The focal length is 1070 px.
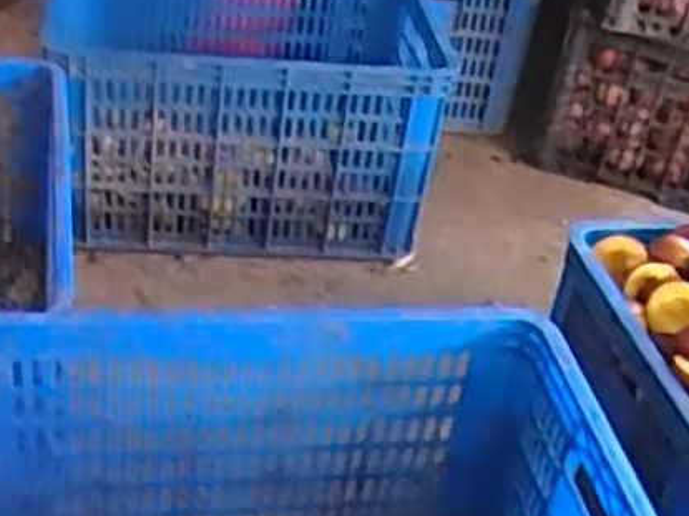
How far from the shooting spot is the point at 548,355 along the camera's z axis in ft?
3.134

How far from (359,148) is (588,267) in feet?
1.480

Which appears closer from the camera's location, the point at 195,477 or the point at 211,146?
the point at 195,477

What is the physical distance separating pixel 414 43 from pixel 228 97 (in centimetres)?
36.2

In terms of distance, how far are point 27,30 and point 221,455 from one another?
107.9 centimetres

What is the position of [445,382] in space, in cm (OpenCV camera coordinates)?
(9.5, 11.7, 101.8)

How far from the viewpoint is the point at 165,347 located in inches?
35.46

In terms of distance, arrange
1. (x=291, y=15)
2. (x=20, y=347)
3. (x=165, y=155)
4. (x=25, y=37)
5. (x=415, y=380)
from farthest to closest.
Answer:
1. (x=25, y=37)
2. (x=291, y=15)
3. (x=165, y=155)
4. (x=415, y=380)
5. (x=20, y=347)

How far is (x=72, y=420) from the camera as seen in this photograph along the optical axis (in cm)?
93.9

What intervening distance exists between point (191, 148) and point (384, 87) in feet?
0.853

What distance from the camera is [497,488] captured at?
103.9 centimetres

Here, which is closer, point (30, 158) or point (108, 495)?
point (108, 495)

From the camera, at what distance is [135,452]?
0.972 m

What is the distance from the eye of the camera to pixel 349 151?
1.463m

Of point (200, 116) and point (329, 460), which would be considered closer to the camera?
point (329, 460)

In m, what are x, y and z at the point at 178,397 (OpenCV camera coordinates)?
(-0.148, 0.124, 0.952)

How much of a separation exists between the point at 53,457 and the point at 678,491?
60.1cm

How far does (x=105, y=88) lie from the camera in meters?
1.282

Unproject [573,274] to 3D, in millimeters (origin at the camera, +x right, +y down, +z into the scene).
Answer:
(238, 17, 1131)

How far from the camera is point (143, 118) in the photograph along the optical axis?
1341 millimetres

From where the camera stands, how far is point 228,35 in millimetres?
1589

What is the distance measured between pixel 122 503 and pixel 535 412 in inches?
15.64

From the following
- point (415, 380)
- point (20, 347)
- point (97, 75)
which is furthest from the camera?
point (97, 75)
